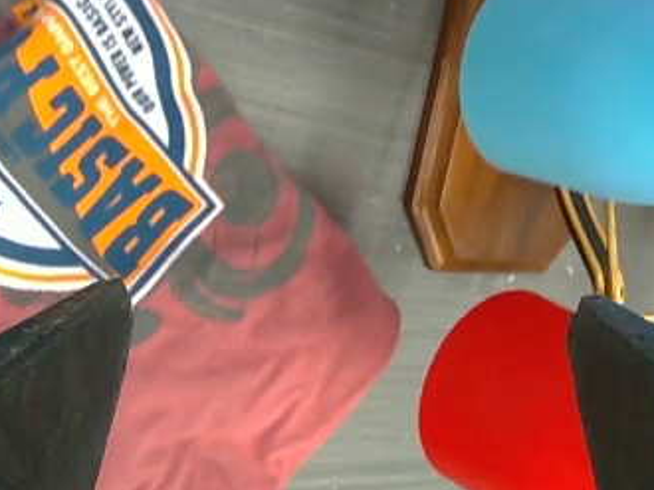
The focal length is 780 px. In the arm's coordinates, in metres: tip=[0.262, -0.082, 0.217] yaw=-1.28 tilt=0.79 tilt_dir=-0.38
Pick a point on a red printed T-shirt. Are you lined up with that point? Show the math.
Red printed T-shirt: pixel (84, 155)
Going straight down, the gripper lands at: (100, 133)
Offset right in the image: about -0.007 m
Offset up in the image: about -0.007 m
Image right, in the arm's axes = (cos(yaw), sin(yaw)) = (cos(-1.28), sin(-1.28)) = (0.287, -0.958)
Image up, in the arm's axes = (-sin(yaw), cos(yaw)) = (0.958, 0.287)
Move = offset right * image right + offset up * image up = -0.007 * (0.287, -0.958) + (-0.007) * (0.958, 0.287) = (-0.009, 0.005) m
Target = tip + move = (0.262, -0.082) + (-0.009, 0.005) = (0.253, -0.077) m
Distance to move = sqrt((-0.009)^2 + 0.005^2) = 0.010 m
Lined up (within 0.02 m)? 0.010 < 0.02, so yes
